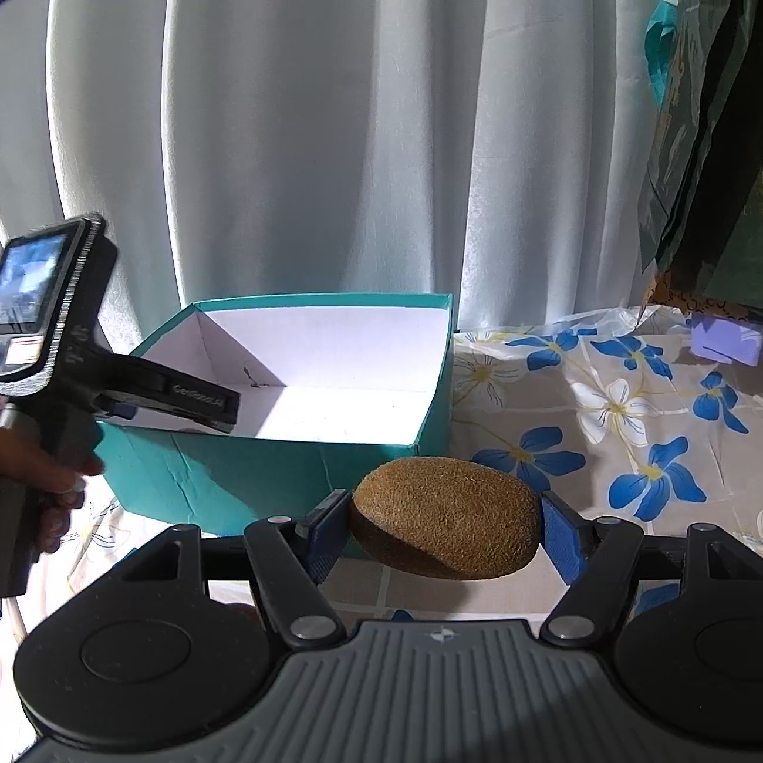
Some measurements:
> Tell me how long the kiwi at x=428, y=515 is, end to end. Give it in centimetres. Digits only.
5.6
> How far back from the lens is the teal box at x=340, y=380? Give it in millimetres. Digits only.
451
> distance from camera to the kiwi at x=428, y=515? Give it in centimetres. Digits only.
12.4
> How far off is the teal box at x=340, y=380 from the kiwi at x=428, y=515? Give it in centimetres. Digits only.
34.7
